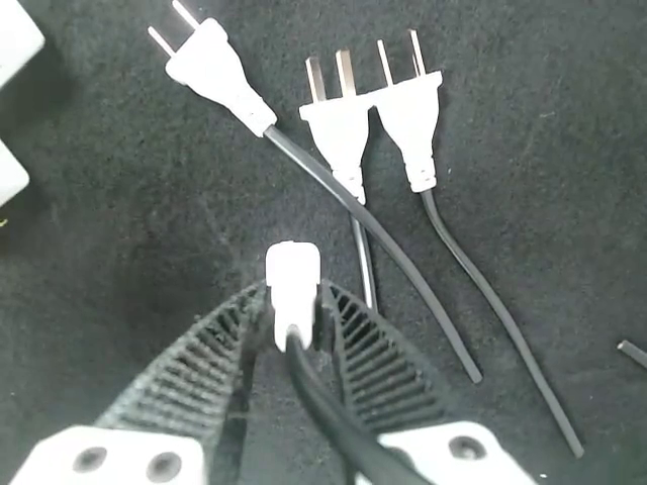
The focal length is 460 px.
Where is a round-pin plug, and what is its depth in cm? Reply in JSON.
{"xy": [214, 69], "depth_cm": 15.8}
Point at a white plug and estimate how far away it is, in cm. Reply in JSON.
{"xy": [291, 284], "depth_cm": 12.4}
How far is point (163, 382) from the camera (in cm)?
9.0
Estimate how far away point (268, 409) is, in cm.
19.1
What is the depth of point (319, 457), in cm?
19.4
